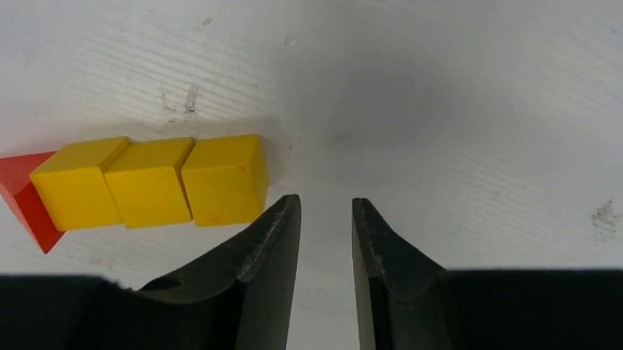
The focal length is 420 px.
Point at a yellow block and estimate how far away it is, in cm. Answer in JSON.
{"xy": [151, 183], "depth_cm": 14.7}
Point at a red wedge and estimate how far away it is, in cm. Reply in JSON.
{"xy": [27, 199], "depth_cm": 14.1}
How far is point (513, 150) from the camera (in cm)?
17.8
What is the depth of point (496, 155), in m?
0.179
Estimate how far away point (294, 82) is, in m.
0.159
